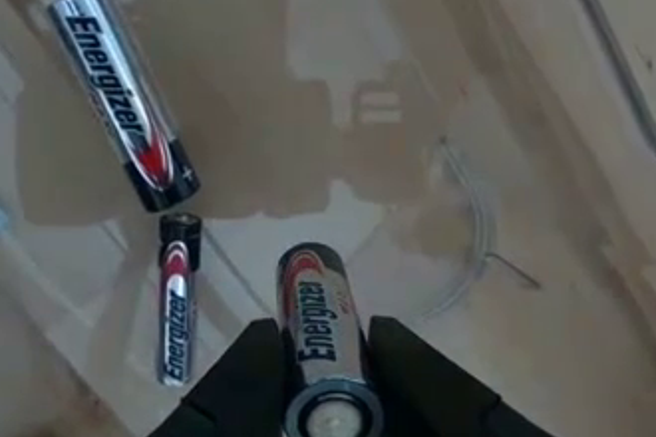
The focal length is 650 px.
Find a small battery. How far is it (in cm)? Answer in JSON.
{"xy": [177, 225], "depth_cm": 15.4}
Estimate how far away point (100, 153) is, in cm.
15.6
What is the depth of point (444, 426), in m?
0.067
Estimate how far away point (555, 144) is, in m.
0.162
